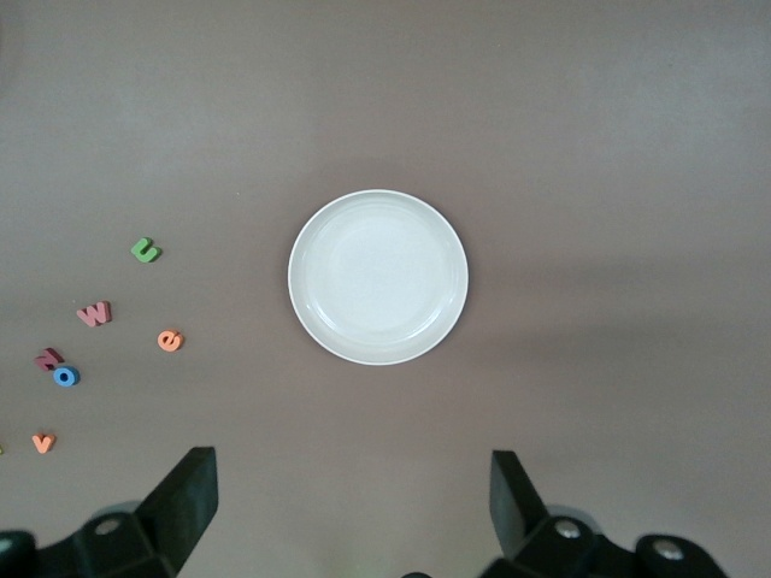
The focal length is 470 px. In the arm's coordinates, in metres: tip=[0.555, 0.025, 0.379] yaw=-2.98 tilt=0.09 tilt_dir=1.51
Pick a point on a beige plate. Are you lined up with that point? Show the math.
Beige plate: at (378, 275)
Going straight down, the gripper lands at: (382, 274)
Offset right in the picture ≈ -0.003 m
Offset up in the picture ≈ -0.001 m
Picture right, in the arm's axes = (cos(yaw), sin(yaw)) = (cos(-2.98), sin(-2.98)) = (-0.987, -0.161)
Picture up, in the arm's axes = (-sin(yaw), cos(yaw)) = (0.161, -0.987)
Move = offset right × picture right + offset up × picture up = -0.003 × (-0.987, -0.161) + (-0.001) × (0.161, -0.987) = (0.003, 0.001) m
Goal = tip + move = (0.555, 0.025) + (0.003, 0.001) = (0.558, 0.026) m
Distance to move = √(0.003² + 0.001²) = 0.003 m
Lined up (within 0.02 m)? 0.003 < 0.02, so yes
